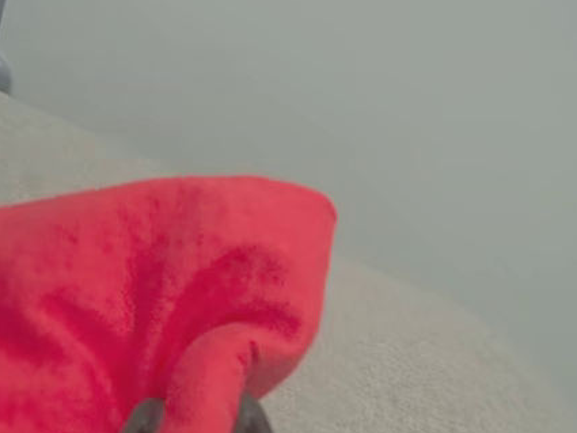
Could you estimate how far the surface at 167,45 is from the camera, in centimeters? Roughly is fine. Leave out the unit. 64
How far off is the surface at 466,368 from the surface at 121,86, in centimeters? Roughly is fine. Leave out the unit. 44
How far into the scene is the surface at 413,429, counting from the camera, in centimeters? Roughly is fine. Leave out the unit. 27
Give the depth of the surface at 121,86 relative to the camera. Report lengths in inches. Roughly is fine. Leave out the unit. 26
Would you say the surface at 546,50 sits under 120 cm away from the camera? yes
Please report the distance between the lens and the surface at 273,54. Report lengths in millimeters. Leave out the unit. 637
